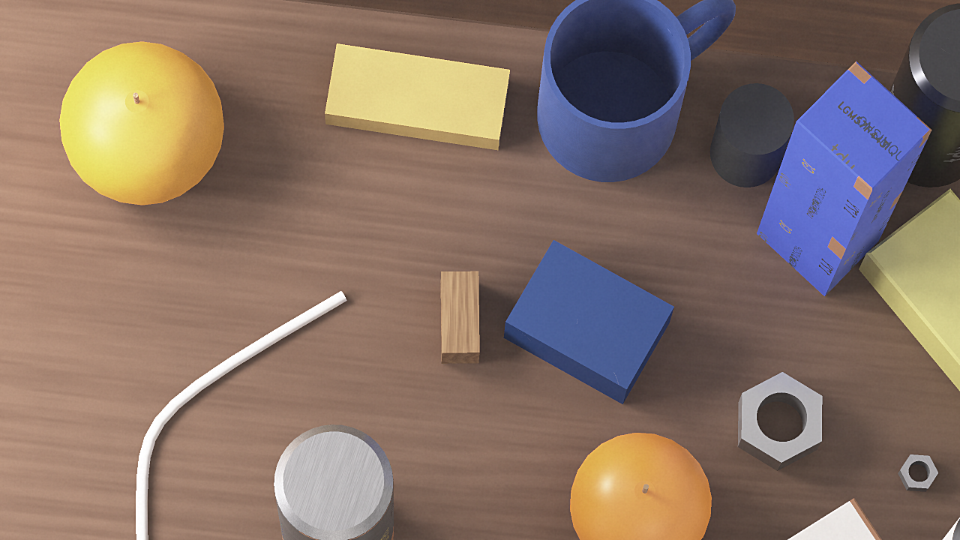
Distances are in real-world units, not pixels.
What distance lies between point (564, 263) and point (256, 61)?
19.0 centimetres

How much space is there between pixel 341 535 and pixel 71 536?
18.8 cm

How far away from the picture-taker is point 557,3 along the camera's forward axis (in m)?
2.83

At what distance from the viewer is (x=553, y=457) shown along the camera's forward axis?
181.1cm

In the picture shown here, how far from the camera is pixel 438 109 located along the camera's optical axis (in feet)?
6.02

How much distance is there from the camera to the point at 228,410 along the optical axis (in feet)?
5.95

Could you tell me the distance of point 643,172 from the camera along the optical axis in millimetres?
1845

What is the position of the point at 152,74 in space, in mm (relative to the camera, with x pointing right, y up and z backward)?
(-155, 93, -1781)

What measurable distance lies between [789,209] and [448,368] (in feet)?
0.61

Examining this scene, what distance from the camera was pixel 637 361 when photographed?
5.871 ft

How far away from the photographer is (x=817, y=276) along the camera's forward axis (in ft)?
5.96

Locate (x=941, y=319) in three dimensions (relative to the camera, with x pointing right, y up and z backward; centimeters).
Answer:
(22.1, -2.3, -179.7)

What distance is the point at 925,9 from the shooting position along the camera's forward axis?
283.8cm

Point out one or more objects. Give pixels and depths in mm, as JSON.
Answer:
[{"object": "mug", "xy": [619, 82], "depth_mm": 1855}, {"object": "can", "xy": [334, 487], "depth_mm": 1669}]

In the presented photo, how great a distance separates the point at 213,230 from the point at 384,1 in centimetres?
101.3

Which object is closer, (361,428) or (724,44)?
(361,428)

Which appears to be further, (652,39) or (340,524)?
(652,39)

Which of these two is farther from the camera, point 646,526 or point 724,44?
point 724,44
